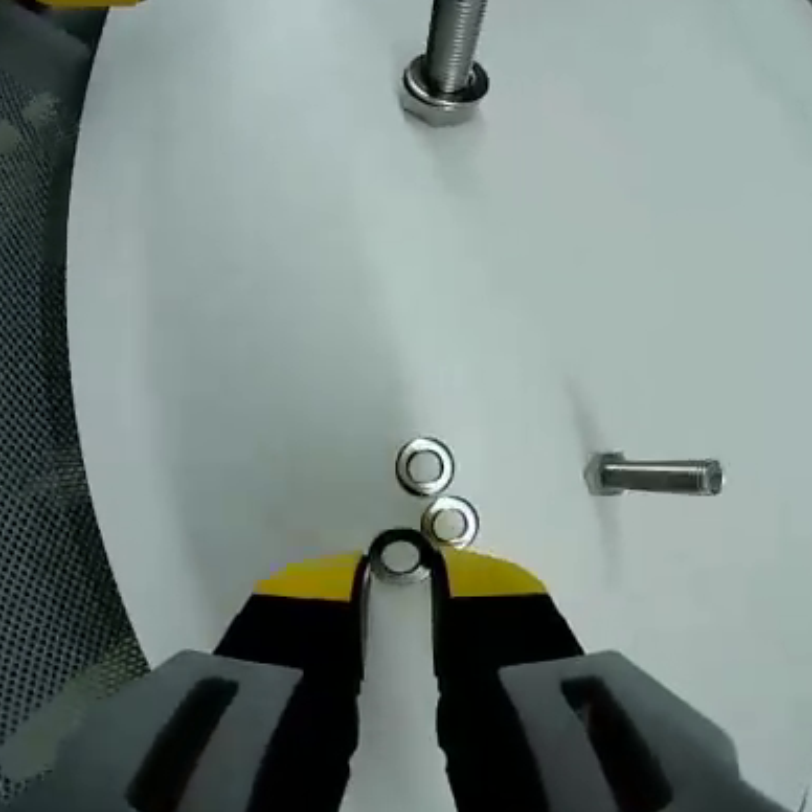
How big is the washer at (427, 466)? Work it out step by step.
Real span ≈ 1.9 cm
Edges: (396, 466), (453, 466)
Span in the image = 453 - 396 = 57 px
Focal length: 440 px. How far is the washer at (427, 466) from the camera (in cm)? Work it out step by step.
Distance = focal length × real span / span in the image = 440 × 1.9 / 57 = 14.7 cm
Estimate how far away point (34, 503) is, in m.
0.138
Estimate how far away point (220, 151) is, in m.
0.172
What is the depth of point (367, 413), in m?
0.149
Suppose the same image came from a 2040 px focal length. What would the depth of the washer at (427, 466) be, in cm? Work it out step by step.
Distance = focal length × real span / span in the image = 2040 × 1.9 / 57 = 68.0 cm
